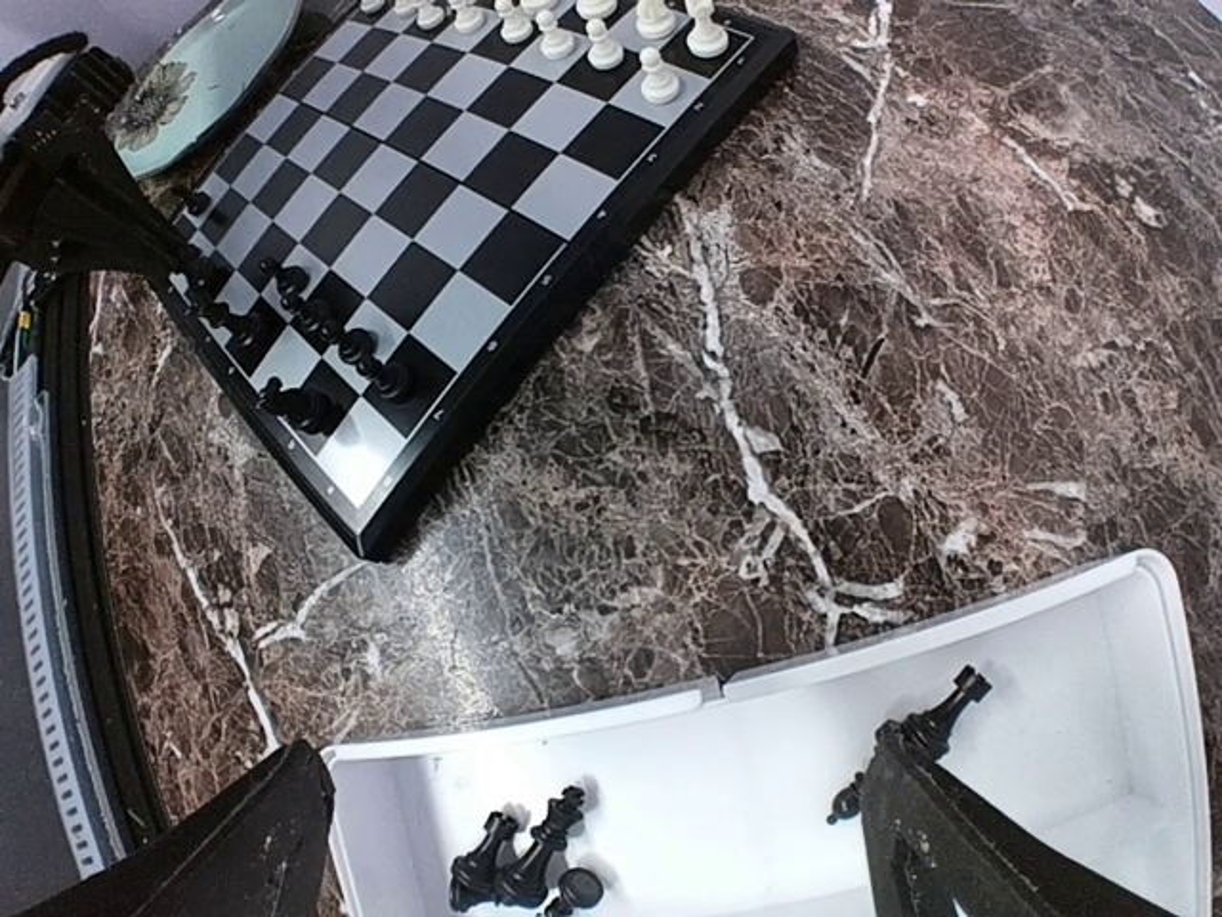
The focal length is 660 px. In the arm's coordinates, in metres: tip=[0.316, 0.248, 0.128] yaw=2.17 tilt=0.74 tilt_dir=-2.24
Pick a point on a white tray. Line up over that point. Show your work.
White tray: at (711, 782)
Spot straight below the gripper: (670, 725)
Gap right in the image ≈ 0.007 m
Gap up in the image ≈ -0.024 m
Image right, in the arm's axes = (cos(yaw), sin(yaw)) = (cos(2.17), sin(2.17)) = (-0.564, 0.826)
Image up, in the arm's axes = (-sin(yaw), cos(yaw)) = (-0.826, -0.564)
Move = gap right × image right + gap up × image up = 0.007 × (-0.564, 0.826) + (-0.024) × (-0.826, -0.564) = (0.016, 0.019) m
Goal = tip + move = (0.316, 0.248) + (0.016, 0.019) = (0.332, 0.267) m
Distance to move = √(0.016² + 0.019²) = 0.025 m
Already lined up (within 0.02 m)? 0.025 ≥ 0.02, so no
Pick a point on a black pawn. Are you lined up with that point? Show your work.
Black pawn: at (472, 870)
Spot straight below the gripper: (670, 725)
Gap right in the image ≈ -0.071 m
Gap up in the image ≈ -0.060 m
Image right, in the arm's axes = (cos(yaw), sin(yaw)) = (cos(2.17), sin(2.17)) = (-0.564, 0.826)
Image up, in the arm's axes = (-sin(yaw), cos(yaw)) = (-0.826, -0.564)
Move = gap right × image right + gap up × image up = -0.071 × (-0.564, 0.826) + (-0.060) × (-0.826, -0.564) = (0.090, -0.025) m
Goal = tip + move = (0.316, 0.248) + (0.090, -0.025) = (0.406, 0.223) m
Distance to move = √(0.090² + (-0.025)²) = 0.093 m
Lined up (within 0.02 m)? 0.093 ≥ 0.02, so no
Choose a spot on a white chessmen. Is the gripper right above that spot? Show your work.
White chessmen: at (659, 86)
Spot straight below the gripper: (670, 725)
Gap right in the image ≈ 0.004 m
Gap up in the image ≈ 0.233 m
Image right, in the arm's axes = (cos(yaw), sin(yaw)) = (cos(2.17), sin(2.17)) = (-0.564, 0.826)
Image up, in the arm's axes = (-sin(yaw), cos(yaw)) = (-0.826, -0.564)
Move = gap right × image right + gap up × image up = 0.004 × (-0.564, 0.826) + 0.233 × (-0.826, -0.564) = (-0.195, -0.128) m
Goal = tip + move = (0.316, 0.248) + (-0.195, -0.128) = (0.121, 0.120) m
Distance to move = √((-0.195)² + (-0.128)²) = 0.233 m
Lined up (within 0.02 m)? 0.233 ≥ 0.02, so no
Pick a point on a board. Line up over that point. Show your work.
Board: at (455, 182)
Spot straight below the gripper: (670, 725)
Gap right in the image ≈ -0.088 m
Gap up in the image ≈ 0.209 m
Image right, in the arm's axes = (cos(yaw), sin(yaw)) = (cos(2.17), sin(2.17)) = (-0.564, 0.826)
Image up, in the arm's axes = (-sin(yaw), cos(yaw)) = (-0.826, -0.564)
Move = gap right × image right + gap up × image up = -0.088 × (-0.564, 0.826) + 0.209 × (-0.826, -0.564) = (-0.123, -0.191) m
Goal = tip + move = (0.316, 0.248) + (-0.123, -0.191) = (0.193, 0.057) m
Distance to move = √((-0.123)² + (-0.191)²) = 0.227 m
Already lined up (within 0.02 m)? 0.227 ≥ 0.02, so no
